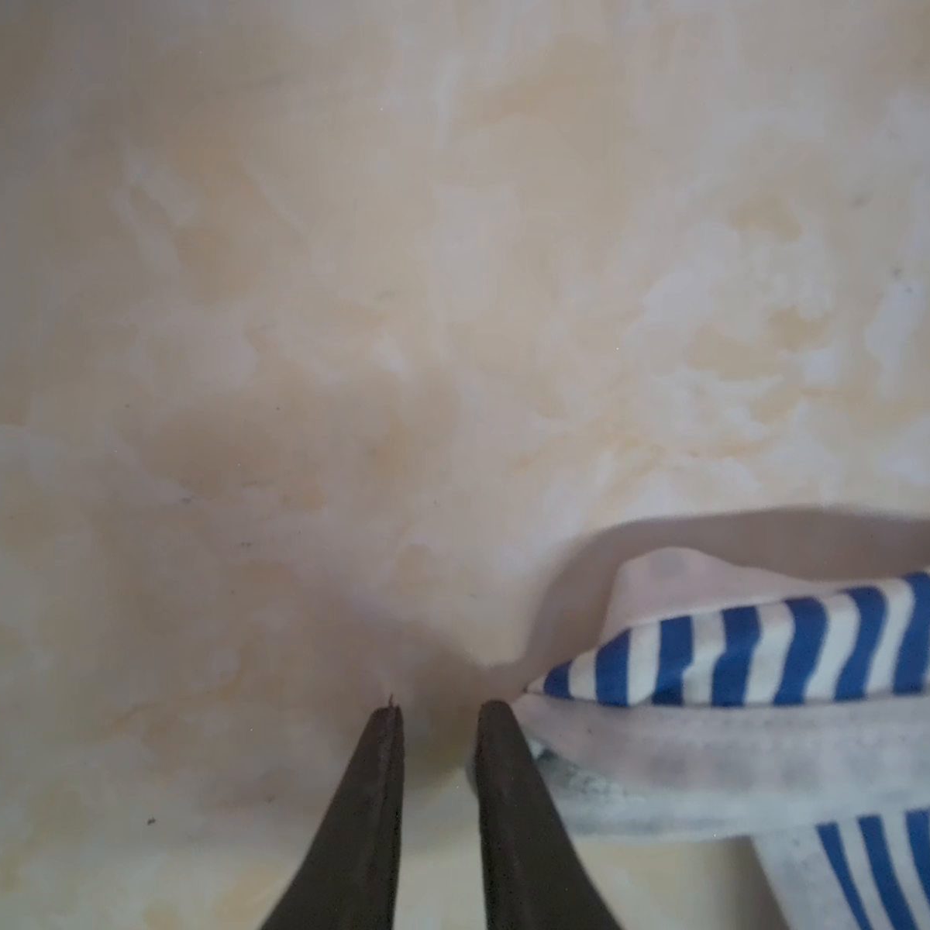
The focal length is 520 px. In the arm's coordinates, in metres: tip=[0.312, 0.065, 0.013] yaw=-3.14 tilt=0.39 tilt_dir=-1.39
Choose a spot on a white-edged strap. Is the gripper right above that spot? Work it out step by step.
White-edged strap: pixel (731, 749)
Spot straight below the gripper: (432, 725)
Gap right in the picture ≈ 0.052 m
Gap up in the picture ≈ 0.003 m
Picture right, in the arm's axes = (cos(yaw), sin(yaw)) = (cos(-3.14), sin(-3.14)) = (-1.000, -0.002)
Picture up, in the arm's axes = (-sin(yaw), cos(yaw)) = (0.002, -1.000)
Move = gap right · picture right + gap up · picture up = 0.052 · (-1.000, -0.002) + 0.003 · (0.002, -1.000) = (-0.052, -0.003) m
Goal = tip + move = (0.312, 0.065) + (-0.052, -0.003) = (0.260, 0.062) m
Length of the move = √((-0.052)² + (-0.003)²) = 0.052 m
Lined up (within 0.02 m)? 0.052 ≥ 0.02, so no
